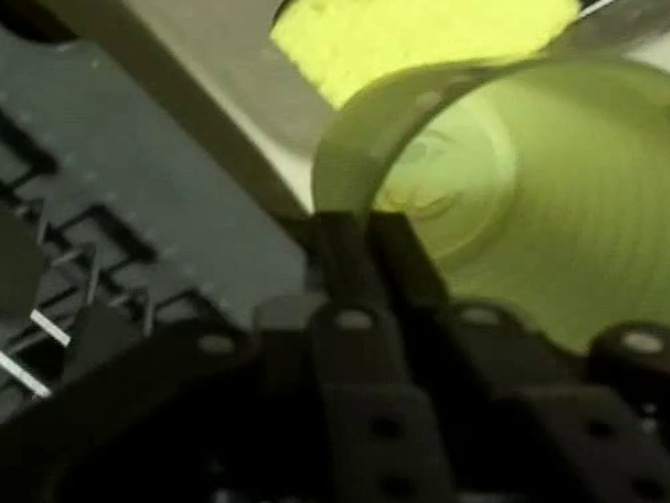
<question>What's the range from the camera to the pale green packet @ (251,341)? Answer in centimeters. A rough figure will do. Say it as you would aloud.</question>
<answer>not in view</answer>
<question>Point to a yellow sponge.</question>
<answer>(437,4)</answer>
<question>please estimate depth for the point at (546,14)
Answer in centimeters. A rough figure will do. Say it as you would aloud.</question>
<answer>forty-four centimetres</answer>
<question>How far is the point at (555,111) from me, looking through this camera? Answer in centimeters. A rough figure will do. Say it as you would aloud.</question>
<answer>twenty-three centimetres</answer>
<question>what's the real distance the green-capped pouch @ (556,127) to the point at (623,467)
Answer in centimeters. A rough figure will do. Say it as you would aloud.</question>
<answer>not in the image</answer>
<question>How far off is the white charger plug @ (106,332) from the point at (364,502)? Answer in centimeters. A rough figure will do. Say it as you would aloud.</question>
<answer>can't see any white charger plug</answer>
